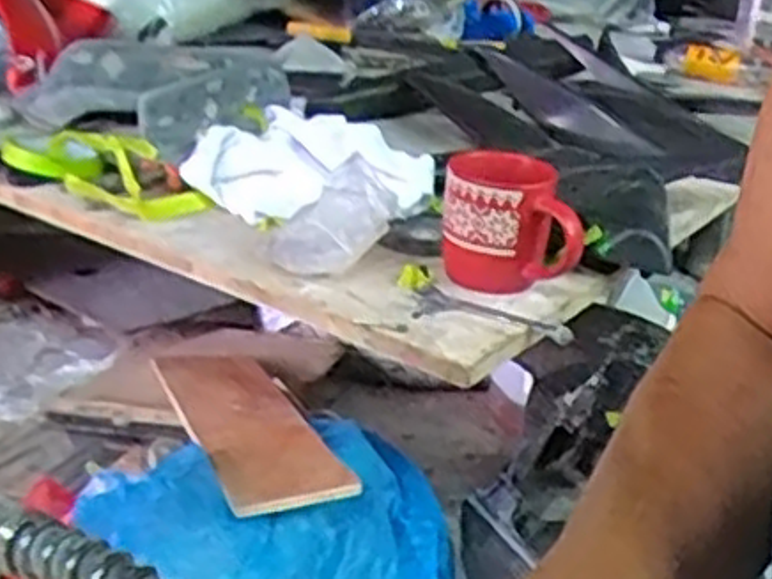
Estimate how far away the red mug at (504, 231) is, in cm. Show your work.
Endpoints: (511, 151), (511, 294)
Physical size: about 12.2 cm
Size in the image = 294 - 151 = 143 px
Focal length: about 1050 px
Depth = focal length * physical size / size in the image = 1050 * 12.2 / 143 = 89.6 cm
